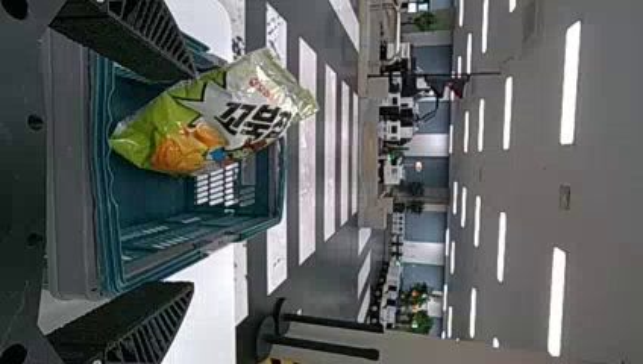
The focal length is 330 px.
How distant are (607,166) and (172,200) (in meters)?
3.552

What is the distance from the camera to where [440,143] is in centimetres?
1326.3

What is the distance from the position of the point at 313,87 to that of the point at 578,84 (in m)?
2.740

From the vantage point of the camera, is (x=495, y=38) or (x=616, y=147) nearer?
(x=616, y=147)

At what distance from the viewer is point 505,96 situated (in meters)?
5.832

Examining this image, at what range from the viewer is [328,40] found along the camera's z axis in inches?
161.88

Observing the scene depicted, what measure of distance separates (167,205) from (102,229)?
278 mm

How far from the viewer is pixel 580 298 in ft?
10.388

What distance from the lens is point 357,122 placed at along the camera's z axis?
246.13 inches

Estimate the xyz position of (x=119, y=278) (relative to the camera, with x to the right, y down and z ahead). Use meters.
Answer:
(-0.136, 0.066, 0.219)

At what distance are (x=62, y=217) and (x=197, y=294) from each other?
38.7 cm

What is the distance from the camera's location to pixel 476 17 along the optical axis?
868.1cm

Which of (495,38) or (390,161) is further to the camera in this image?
(390,161)

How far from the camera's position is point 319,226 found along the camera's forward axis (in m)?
3.959

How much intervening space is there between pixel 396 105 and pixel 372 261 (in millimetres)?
4373

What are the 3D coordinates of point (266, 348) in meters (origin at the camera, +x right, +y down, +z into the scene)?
(-0.424, 1.282, 2.499)

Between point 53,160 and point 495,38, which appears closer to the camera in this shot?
point 53,160

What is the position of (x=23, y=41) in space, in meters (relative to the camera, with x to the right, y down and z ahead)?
(-0.102, -0.048, 0.112)

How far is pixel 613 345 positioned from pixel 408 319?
26.045 ft

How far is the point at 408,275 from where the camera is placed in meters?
13.855

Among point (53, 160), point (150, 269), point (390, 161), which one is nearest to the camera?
point (53, 160)

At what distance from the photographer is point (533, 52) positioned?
4.675m

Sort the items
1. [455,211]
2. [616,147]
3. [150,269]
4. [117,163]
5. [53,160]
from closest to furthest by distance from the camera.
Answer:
[53,160]
[150,269]
[117,163]
[616,147]
[455,211]
